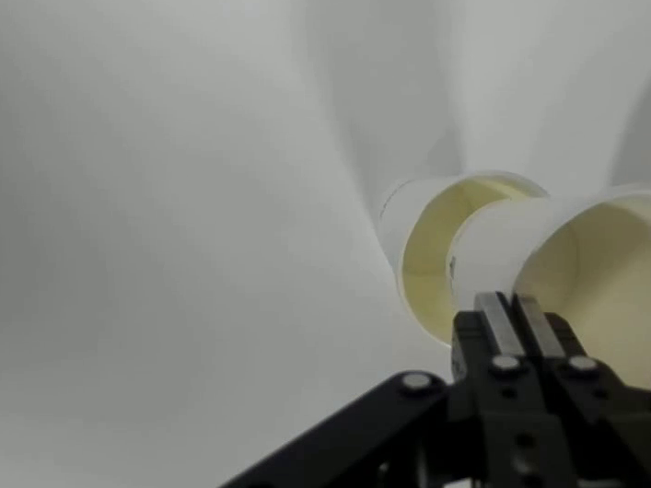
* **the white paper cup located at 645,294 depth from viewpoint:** 209 mm.
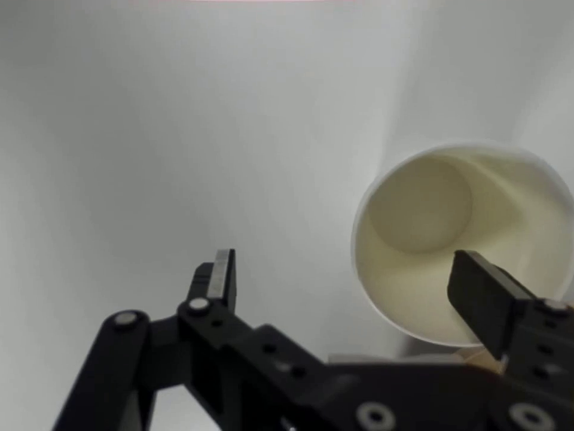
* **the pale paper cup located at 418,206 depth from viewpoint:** 255 mm.
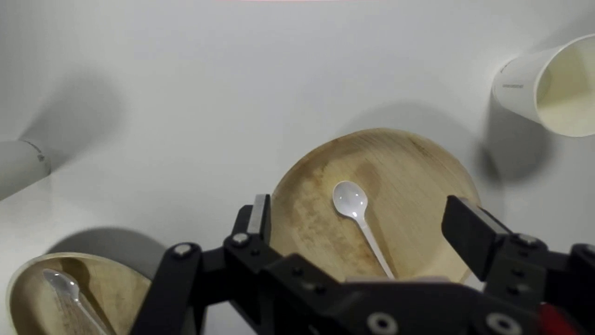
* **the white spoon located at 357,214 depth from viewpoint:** 402 mm.
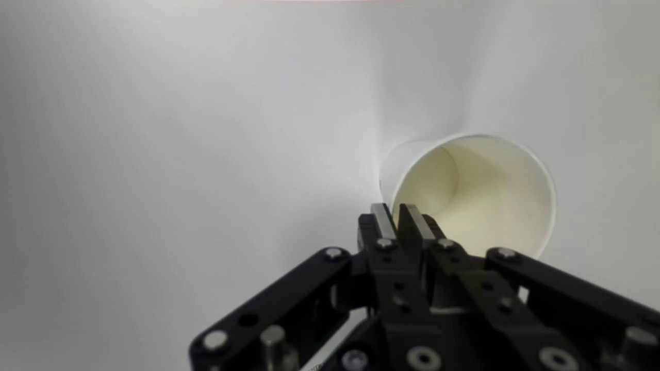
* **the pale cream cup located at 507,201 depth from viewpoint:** 210 mm.
